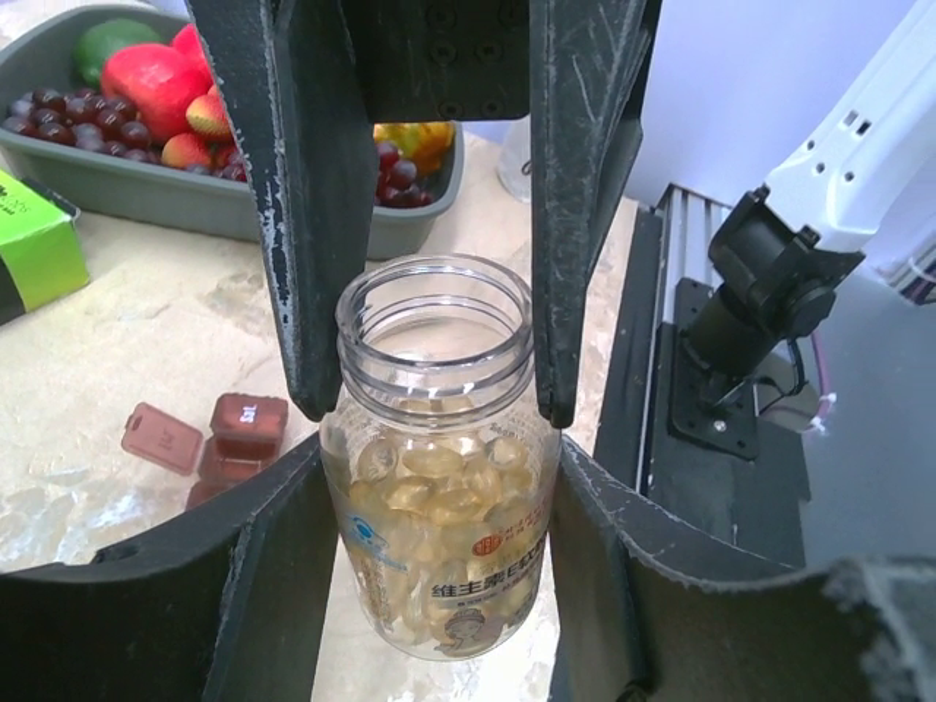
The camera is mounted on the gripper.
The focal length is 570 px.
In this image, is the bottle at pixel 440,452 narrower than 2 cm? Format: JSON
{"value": false}
